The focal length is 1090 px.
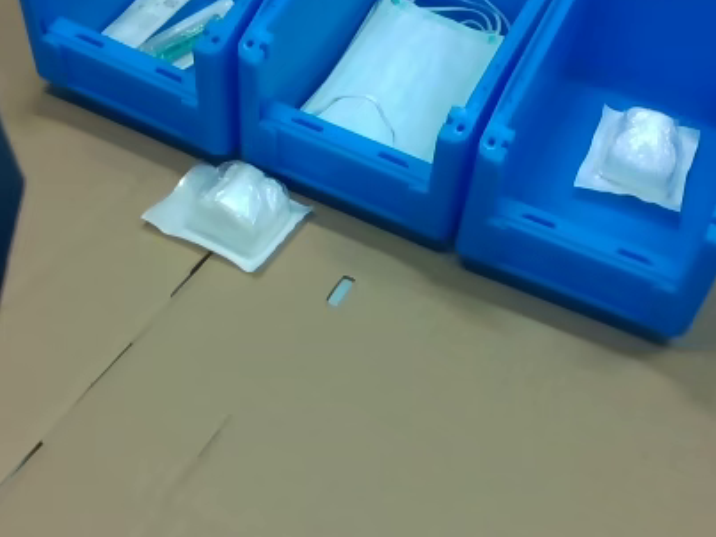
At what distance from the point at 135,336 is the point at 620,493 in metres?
0.285

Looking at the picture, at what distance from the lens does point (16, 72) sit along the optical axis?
0.783m

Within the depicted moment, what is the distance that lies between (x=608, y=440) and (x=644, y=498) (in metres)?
0.040

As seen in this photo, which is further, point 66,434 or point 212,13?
point 212,13

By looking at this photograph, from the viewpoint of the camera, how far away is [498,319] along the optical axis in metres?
0.676

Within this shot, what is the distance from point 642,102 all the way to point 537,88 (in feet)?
0.497

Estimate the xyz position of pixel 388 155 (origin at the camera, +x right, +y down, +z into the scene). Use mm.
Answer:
(19, -70, 678)

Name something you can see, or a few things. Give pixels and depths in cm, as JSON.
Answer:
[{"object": "packet", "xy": [228, 210], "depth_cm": 67.2}]

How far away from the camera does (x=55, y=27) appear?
0.717 metres

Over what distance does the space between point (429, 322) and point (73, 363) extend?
210 mm

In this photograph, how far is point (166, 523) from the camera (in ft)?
1.788

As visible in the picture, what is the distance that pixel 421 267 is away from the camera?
2.294 feet

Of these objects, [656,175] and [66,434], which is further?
[656,175]

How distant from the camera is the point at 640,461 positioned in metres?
0.614

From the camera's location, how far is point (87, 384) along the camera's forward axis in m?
0.600

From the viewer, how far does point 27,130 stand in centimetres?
74.1

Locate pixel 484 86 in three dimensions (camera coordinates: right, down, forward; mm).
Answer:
(73, -106, 641)

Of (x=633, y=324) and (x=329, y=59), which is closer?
(x=633, y=324)
